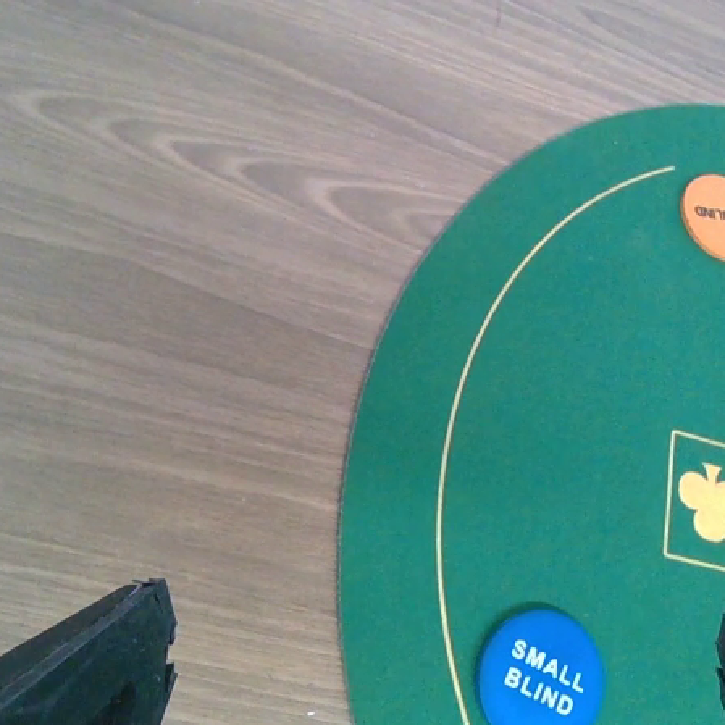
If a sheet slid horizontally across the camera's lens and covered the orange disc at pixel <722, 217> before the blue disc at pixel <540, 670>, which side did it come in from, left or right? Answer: Right.
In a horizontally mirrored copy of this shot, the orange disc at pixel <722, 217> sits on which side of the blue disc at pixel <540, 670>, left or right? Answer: Left.
